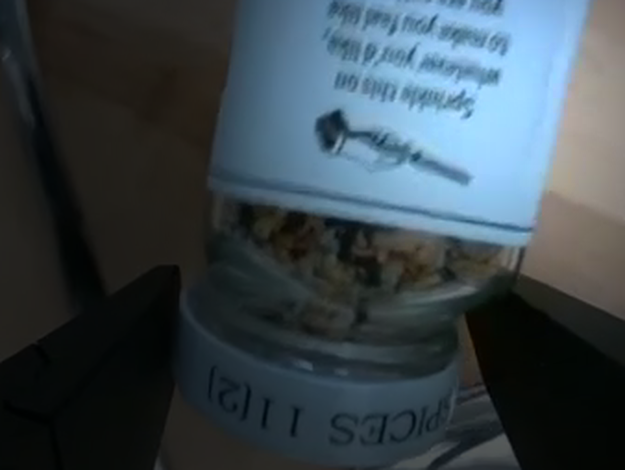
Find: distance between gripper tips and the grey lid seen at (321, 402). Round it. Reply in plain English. The grey lid seen at (321, 402) is 0.03 metres away.
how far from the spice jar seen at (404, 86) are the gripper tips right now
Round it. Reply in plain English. Close to 0.05 metres.
